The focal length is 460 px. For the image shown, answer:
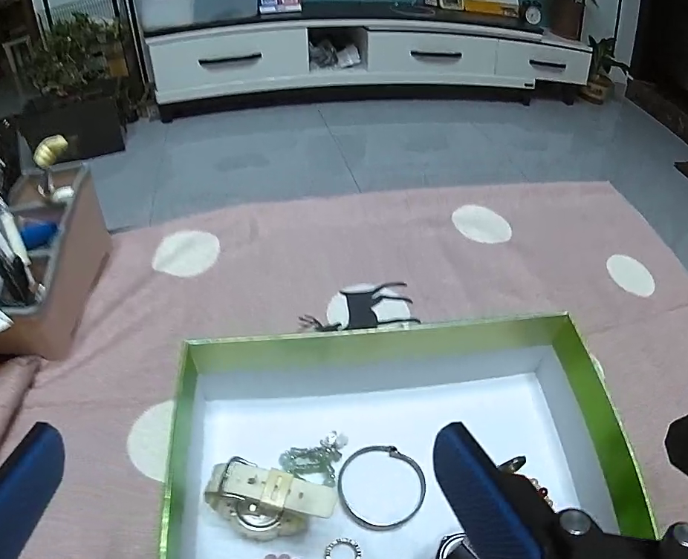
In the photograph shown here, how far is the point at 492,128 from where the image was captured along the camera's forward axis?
1.767 meters

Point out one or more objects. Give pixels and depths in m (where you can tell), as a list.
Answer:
- silver bangle (381, 486)
- cream watch (273, 491): 0.223 m
- small ring (342, 553)
- green box (396, 334): 0.294 m

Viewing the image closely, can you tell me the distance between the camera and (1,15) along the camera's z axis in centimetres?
237.2

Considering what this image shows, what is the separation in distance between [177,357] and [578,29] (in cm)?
247.3

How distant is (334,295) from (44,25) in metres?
1.938

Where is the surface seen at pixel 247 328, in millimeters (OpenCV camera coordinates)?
(-81, 42, 380)

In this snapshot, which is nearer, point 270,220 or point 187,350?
point 187,350

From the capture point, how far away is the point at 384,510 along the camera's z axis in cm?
27.2

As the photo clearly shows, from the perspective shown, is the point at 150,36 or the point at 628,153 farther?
the point at 628,153

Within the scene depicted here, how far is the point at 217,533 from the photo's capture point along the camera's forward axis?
0.817 feet

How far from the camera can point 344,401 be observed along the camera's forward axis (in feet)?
1.083

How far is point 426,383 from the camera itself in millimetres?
340

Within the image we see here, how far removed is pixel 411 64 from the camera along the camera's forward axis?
1.722 metres

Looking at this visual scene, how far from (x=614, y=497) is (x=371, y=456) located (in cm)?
17.5

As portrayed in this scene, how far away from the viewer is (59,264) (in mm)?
326

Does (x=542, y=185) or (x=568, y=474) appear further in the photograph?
(x=542, y=185)

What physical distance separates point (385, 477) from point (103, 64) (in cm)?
183.2

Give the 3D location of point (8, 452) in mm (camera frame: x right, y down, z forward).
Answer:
(-251, 135, 261)
